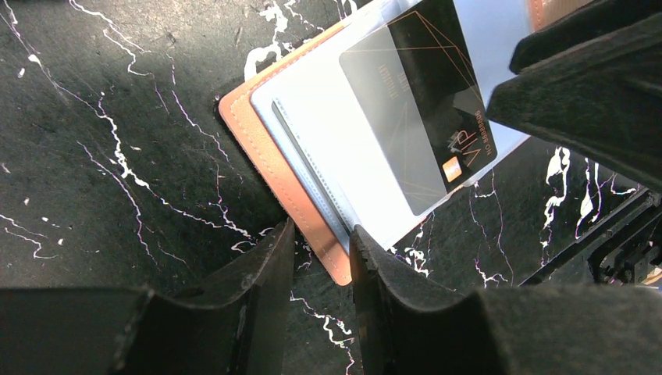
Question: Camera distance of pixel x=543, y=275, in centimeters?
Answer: about 25.6 cm

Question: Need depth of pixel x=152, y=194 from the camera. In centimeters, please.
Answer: about 12.3 cm

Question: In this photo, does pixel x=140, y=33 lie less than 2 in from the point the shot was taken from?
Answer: no

